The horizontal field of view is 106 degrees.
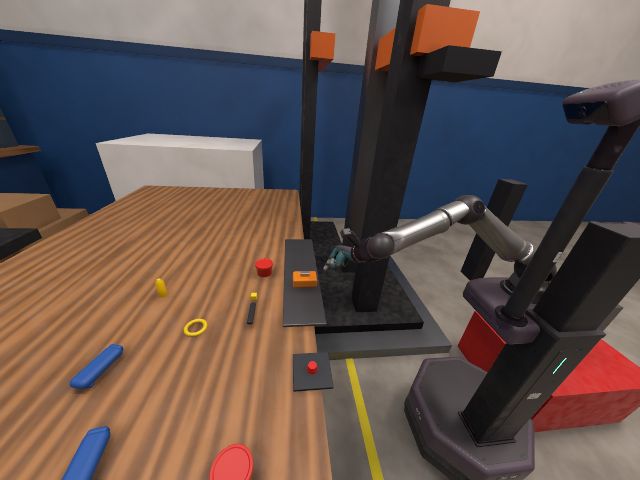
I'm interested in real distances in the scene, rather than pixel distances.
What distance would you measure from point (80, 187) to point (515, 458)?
15.523ft

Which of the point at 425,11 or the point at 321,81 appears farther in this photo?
the point at 321,81

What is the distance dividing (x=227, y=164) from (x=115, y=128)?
1.861m

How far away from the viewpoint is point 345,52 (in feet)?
9.120

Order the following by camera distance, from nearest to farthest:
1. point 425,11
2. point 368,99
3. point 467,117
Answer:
point 425,11, point 368,99, point 467,117

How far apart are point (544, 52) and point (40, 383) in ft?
16.372

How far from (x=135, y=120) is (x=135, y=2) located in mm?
1106

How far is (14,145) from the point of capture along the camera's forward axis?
260.1 centimetres

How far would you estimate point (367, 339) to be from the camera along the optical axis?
5.517 ft

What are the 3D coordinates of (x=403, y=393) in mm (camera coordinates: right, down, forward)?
(500, 919, 1450)

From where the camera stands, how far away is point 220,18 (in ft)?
8.277

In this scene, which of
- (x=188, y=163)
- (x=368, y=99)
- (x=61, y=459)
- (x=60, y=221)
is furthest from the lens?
(x=60, y=221)

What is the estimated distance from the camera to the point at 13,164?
2.504m

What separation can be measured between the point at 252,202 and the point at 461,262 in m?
2.460

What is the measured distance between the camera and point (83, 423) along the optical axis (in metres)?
0.508

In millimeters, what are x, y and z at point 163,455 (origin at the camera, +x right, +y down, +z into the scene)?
(-304, 419, 471)

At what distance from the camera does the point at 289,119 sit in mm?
3042

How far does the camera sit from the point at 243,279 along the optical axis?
0.959 metres

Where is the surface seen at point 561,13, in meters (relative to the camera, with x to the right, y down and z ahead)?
(2.826, -2.650, 2.835)

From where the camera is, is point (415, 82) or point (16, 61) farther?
point (16, 61)

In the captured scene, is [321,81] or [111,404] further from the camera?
[321,81]

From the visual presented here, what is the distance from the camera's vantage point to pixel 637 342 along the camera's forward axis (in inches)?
75.71

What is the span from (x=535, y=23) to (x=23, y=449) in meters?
4.905
